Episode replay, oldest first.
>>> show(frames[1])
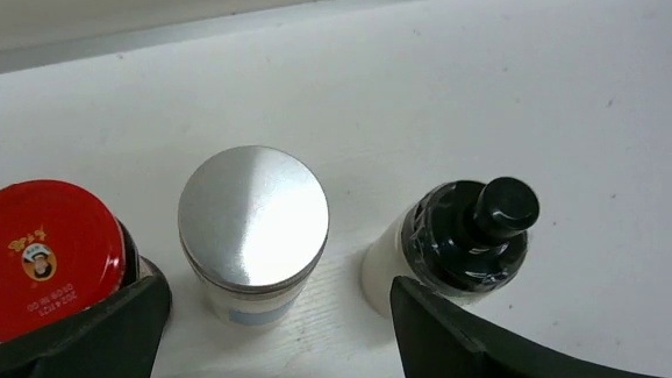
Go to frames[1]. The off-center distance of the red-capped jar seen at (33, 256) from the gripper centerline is 9.5 cm left.
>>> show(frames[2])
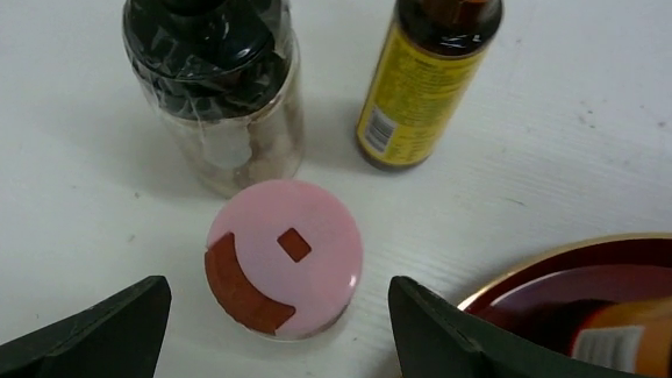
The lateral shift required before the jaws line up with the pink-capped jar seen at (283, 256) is 0.3 cm right.
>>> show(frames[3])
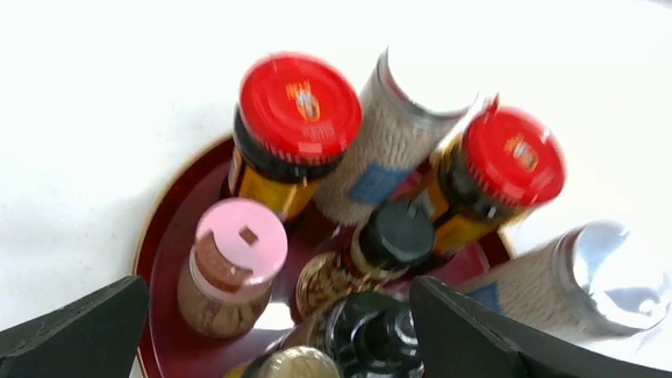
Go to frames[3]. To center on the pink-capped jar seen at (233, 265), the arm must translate left.
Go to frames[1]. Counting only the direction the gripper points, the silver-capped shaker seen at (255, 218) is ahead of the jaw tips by 3.1 cm.
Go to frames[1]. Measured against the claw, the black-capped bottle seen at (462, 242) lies right.
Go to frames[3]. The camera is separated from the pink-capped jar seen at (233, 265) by 22.2 cm.
